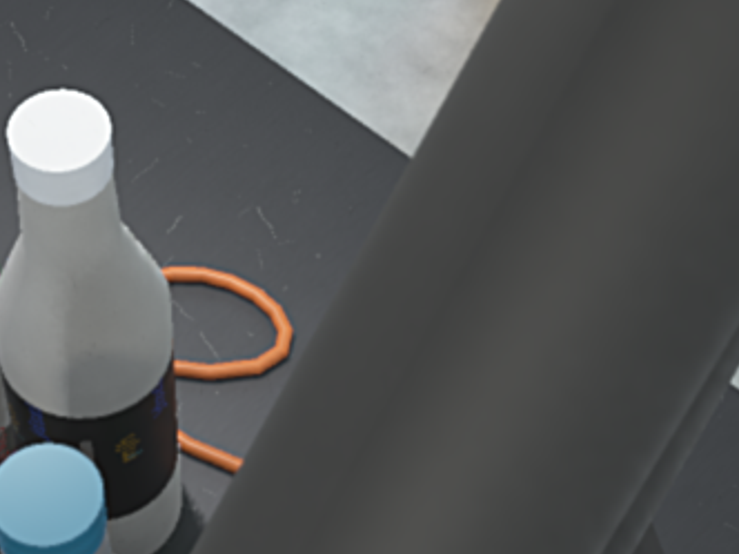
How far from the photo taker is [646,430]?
0.267 m

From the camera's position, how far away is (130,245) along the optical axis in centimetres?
63.8

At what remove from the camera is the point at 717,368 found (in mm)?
466

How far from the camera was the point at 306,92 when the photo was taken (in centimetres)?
89.7

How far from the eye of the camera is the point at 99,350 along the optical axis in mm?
641
